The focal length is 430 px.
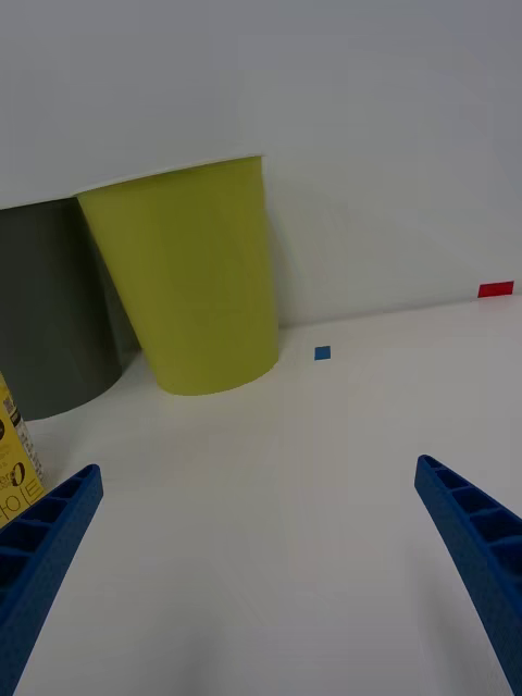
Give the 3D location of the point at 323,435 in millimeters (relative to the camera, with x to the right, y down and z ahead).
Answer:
(54, 73, 359)

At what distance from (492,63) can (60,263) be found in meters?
0.514

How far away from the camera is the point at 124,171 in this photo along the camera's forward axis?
1.775 feet

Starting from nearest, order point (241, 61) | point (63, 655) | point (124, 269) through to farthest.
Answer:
point (63, 655)
point (124, 269)
point (241, 61)

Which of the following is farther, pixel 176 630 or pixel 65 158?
pixel 65 158

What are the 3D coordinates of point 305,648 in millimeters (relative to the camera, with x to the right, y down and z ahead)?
(22, 144, 202)

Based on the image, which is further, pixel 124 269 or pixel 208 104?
pixel 208 104

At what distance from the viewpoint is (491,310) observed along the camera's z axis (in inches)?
21.01

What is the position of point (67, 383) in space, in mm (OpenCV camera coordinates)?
(-221, 40, 491)

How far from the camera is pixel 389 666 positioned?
7.42 inches

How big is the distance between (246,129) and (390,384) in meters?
0.343

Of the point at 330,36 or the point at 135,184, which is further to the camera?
the point at 330,36

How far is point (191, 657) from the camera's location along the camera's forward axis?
8.18 inches

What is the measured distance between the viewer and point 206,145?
52.0cm

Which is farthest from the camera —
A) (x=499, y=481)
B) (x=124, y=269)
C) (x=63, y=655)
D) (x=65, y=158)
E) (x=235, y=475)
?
(x=65, y=158)

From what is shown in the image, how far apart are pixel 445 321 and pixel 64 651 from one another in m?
0.496

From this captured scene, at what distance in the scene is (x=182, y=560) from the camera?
0.867 feet

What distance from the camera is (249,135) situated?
0.511 metres

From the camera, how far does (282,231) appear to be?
0.560 m

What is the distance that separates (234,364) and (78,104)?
1.208 ft

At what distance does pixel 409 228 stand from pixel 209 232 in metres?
0.286

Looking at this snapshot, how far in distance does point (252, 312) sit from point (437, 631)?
32.3 cm

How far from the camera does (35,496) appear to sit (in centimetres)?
33.7
